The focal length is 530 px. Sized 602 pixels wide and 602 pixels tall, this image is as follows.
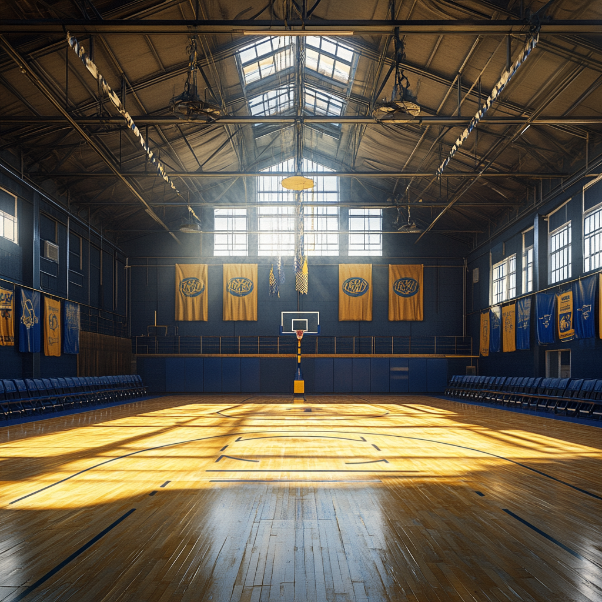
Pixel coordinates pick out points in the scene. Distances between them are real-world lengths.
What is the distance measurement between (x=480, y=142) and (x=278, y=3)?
7659 millimetres

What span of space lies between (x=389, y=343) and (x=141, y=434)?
17.0 meters

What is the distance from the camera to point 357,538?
403 centimetres

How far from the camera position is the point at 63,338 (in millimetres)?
18188

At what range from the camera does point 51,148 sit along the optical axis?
15.9m

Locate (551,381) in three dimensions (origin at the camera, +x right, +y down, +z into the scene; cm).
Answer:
(724, 232, 1538)

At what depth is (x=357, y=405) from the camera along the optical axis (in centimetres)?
1833

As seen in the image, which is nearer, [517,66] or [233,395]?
[517,66]

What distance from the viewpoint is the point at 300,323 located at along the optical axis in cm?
2541

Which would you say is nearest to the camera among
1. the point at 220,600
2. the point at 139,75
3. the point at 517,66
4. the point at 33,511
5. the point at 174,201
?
the point at 220,600

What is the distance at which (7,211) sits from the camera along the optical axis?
1552 centimetres

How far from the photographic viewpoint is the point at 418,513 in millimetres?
4699

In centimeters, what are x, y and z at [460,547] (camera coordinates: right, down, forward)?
(114, 177, 383)

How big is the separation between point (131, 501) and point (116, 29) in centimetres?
854

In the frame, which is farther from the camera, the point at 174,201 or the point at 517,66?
the point at 174,201

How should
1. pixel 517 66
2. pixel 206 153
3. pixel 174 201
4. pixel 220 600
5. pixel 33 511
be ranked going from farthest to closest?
1. pixel 174 201
2. pixel 206 153
3. pixel 517 66
4. pixel 33 511
5. pixel 220 600

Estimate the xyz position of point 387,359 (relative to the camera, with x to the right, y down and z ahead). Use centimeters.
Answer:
(402, 273, 2480)

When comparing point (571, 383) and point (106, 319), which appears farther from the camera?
point (106, 319)

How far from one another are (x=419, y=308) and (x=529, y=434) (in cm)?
1572

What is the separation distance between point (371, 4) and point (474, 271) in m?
15.1

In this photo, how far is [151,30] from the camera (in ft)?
32.2

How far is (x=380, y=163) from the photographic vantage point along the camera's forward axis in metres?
22.2

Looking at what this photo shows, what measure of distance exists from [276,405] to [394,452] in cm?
1029
